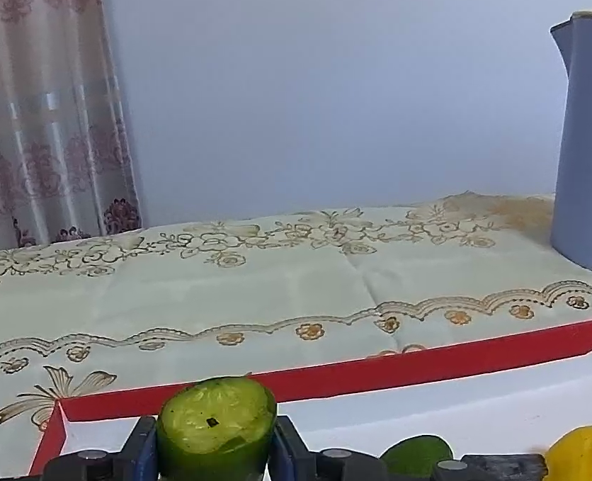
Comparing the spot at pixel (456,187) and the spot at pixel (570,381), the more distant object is the spot at pixel (456,187).
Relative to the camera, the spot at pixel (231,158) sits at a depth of 49.1 in.
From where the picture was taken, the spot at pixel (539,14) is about 40.9 in away.
